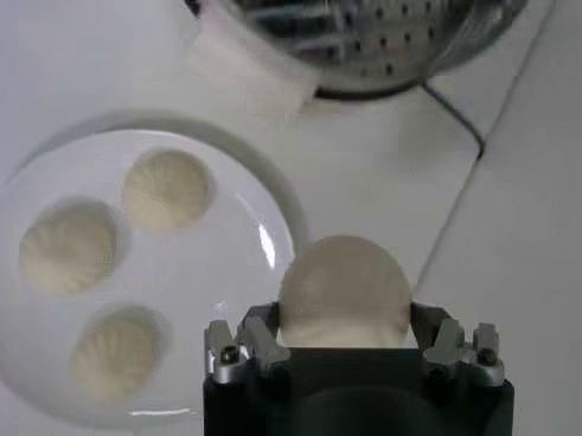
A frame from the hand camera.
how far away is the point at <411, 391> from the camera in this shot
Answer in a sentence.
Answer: That's 136 millimeters.
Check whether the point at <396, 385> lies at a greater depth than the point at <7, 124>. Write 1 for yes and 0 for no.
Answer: 0
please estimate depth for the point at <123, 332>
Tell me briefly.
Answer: Roughly 457 millimeters from the viewpoint.
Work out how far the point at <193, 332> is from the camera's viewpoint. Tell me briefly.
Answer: About 479 millimeters from the camera.
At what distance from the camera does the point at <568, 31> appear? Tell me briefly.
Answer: About 549 millimeters from the camera.
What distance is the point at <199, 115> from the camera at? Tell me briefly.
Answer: 454 millimeters, roughly.
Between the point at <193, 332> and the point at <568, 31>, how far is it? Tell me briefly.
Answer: Around 686 millimeters, point to point.
